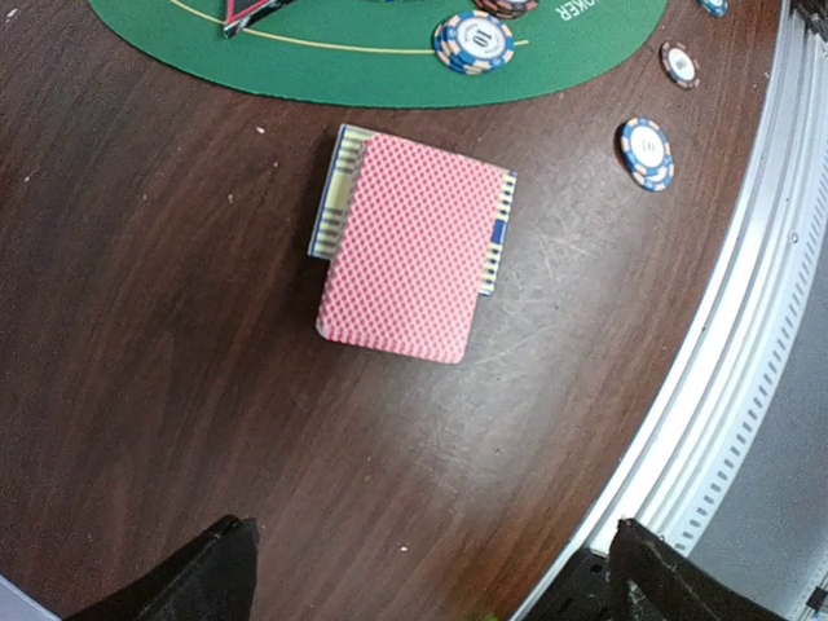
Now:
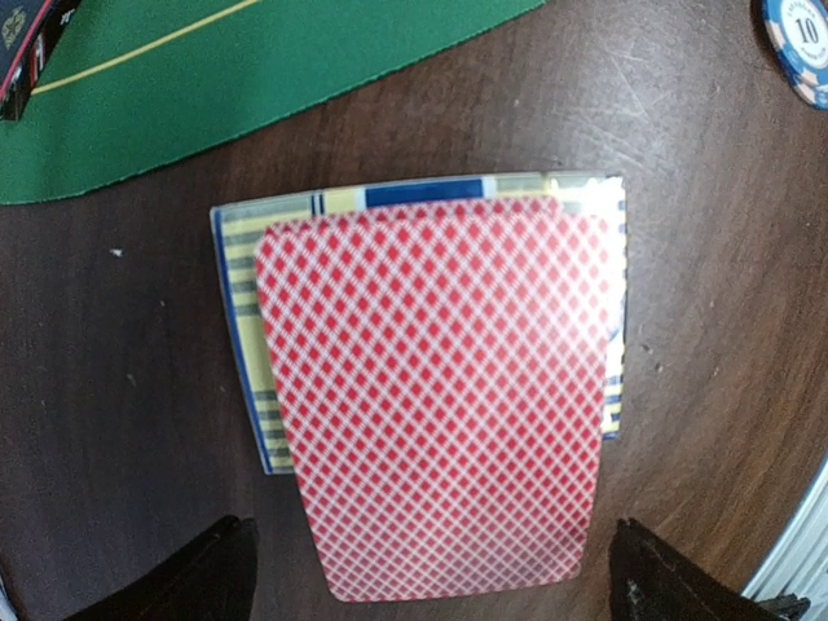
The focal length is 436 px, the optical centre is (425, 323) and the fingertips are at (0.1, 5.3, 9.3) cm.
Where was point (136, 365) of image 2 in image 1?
[238, 191]
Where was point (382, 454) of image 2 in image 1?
[382, 259]
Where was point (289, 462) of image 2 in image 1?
[326, 250]
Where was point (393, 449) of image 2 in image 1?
[388, 258]
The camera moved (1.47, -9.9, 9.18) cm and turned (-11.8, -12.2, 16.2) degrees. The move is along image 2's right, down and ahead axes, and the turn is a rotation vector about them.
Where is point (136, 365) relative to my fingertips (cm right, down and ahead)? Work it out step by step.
Match in image 1: (238, 191)
Lens distortion: too large to triangulate
Depth ≈ 11.3 cm
Right of the camera ≈ -8.8 cm
Down from the camera ≈ 1.3 cm
Offset = (right, down, depth) - fingertips = (-8.8, 1.3, 11.3) - (0.1, 5.3, 9.3) = (-8.9, -4.0, 2.0) cm
Between the fingers? no
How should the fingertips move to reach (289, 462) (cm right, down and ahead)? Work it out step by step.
Match in image 1: (326, 250)
Lens distortion: small
Corrected for the turn = (326, 250) rotated by (11.8, 12.2, -16.2) degrees = (388, 177)
Disparity in y = 177 - 462 = -285 px
Pixels from centre = 177 - 323 = -146 px
Depth = (focal length · move down - pixels from centre · move ahead) / disparity = (436 · (-9.9) - (-146) · 9.18) / (-285) = (-4316.4 - (-1340.28)) / (-285) = -2976.12 / (-285) = 10.4 cm
Right of the camera ≈ -3.5 cm
Down from the camera ≈ 3.6 cm
Offset = (right, down, depth) - fingertips = (-3.5, 3.6, 10.4) - (0.1, 5.3, 9.3) = (-3.6, -1.7, 1.1) cm
Between the fingers? no
